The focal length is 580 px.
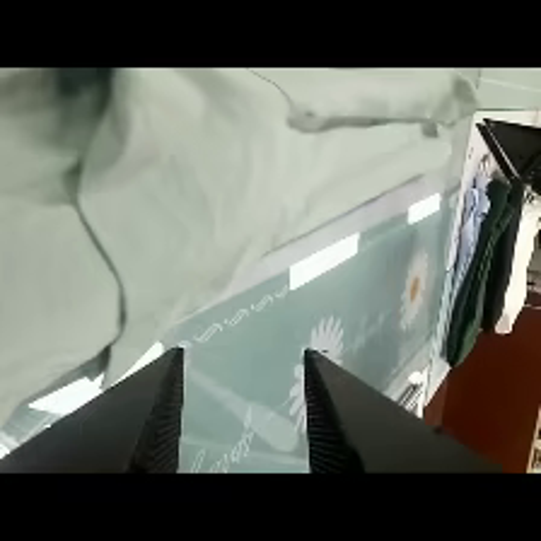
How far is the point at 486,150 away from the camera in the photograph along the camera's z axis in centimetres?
100.6

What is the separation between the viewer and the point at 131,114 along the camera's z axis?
293 mm

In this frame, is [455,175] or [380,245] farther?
[455,175]

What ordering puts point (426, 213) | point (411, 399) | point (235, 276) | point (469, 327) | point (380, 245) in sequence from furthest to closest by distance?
point (469, 327) → point (411, 399) → point (426, 213) → point (380, 245) → point (235, 276)

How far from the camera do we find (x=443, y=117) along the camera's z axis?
74.2 centimetres

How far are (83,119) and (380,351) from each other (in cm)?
55.0

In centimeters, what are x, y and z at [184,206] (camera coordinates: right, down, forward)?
(-4.0, -4.3, 34.3)

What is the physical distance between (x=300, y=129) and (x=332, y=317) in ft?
0.69

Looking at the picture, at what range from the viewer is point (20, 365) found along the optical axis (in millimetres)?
270

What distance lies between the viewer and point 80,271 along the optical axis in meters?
0.29

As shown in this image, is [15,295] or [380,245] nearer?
[15,295]

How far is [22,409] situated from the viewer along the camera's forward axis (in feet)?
0.91

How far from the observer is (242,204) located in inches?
15.53

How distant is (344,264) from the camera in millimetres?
577

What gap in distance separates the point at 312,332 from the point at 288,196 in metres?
0.15

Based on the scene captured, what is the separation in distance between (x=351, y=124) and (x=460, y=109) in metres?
0.36

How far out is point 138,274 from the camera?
0.33 metres

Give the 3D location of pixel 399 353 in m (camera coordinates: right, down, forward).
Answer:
(0.207, 0.104, 0.814)

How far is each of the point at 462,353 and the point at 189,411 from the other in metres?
0.85

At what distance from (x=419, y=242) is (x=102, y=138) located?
584 millimetres

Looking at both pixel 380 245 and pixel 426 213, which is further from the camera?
pixel 426 213

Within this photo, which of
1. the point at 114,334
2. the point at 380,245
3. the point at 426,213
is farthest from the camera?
the point at 426,213

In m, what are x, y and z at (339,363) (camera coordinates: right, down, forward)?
(0.093, 0.090, 0.621)
